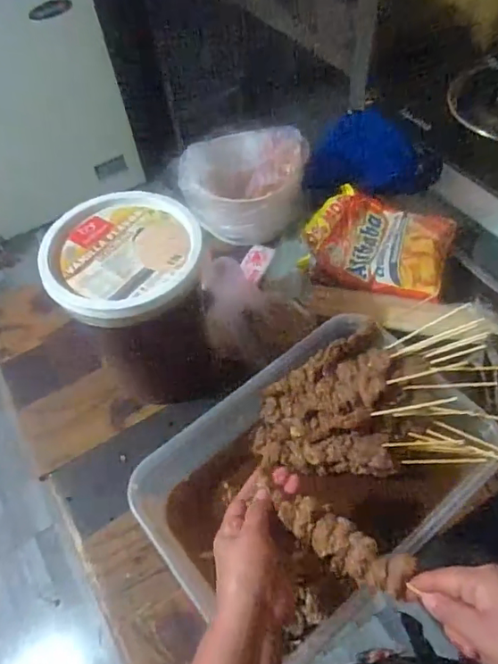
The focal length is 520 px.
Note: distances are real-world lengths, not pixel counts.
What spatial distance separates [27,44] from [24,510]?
1.336 m

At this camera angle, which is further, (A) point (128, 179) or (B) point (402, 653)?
(A) point (128, 179)

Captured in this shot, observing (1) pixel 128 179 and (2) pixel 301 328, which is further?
(1) pixel 128 179

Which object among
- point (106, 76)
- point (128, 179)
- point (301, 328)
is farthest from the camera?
point (128, 179)

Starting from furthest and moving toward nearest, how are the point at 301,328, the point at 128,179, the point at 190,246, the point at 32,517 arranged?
the point at 128,179 → the point at 32,517 → the point at 301,328 → the point at 190,246

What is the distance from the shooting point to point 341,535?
43.3cm

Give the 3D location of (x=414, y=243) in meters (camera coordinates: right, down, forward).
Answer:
(0.241, -0.129, 0.754)

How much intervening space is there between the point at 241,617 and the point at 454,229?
634mm

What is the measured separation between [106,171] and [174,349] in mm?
1469

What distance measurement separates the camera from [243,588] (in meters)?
0.399

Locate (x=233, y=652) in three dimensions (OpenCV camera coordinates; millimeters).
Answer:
(-11, 230, 371)

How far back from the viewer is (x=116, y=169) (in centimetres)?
197.5

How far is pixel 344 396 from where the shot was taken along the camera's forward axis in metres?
0.590

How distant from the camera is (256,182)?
77.5 cm

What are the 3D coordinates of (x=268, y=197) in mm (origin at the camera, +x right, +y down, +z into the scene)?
(29, -202, 780)

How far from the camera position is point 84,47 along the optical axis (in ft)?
5.389

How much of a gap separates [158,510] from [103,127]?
165.6cm

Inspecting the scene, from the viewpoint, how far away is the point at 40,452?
0.675 m

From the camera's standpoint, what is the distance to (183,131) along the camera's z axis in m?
1.945

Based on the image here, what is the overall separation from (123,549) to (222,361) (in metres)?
0.267

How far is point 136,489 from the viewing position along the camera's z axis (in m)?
0.552

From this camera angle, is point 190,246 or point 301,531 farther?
point 190,246

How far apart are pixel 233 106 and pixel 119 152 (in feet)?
1.497
